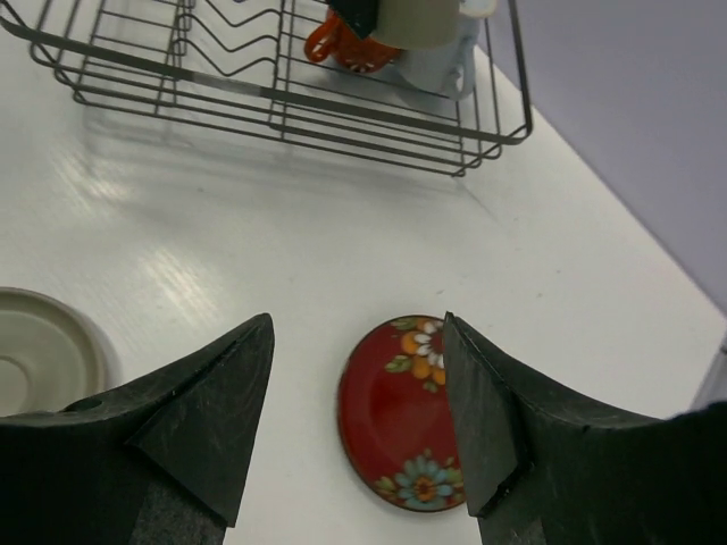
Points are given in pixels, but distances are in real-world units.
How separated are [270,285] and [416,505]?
0.22 meters

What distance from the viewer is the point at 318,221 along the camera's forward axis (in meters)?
0.43

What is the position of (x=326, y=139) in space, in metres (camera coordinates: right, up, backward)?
(-0.047, 0.134, -0.455)

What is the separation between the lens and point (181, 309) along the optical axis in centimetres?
36.0

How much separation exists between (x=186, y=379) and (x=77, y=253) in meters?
0.33

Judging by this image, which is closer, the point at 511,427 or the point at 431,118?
the point at 511,427

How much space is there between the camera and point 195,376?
9.1cm

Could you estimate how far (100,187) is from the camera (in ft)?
1.22

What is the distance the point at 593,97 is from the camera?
20.52 inches

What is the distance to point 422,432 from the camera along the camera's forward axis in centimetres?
38.2

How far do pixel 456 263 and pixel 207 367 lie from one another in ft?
1.26

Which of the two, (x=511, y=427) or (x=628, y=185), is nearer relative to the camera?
(x=511, y=427)

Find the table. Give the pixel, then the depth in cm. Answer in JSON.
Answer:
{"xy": [227, 227], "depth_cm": 39.5}

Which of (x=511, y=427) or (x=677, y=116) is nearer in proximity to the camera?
(x=511, y=427)

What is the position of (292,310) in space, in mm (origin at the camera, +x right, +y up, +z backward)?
(-70, -35, -389)

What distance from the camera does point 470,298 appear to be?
0.45m

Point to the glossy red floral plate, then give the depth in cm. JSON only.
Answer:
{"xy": [403, 414], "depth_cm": 38.3}

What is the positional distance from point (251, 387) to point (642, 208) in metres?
0.59

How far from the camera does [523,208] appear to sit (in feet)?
1.69
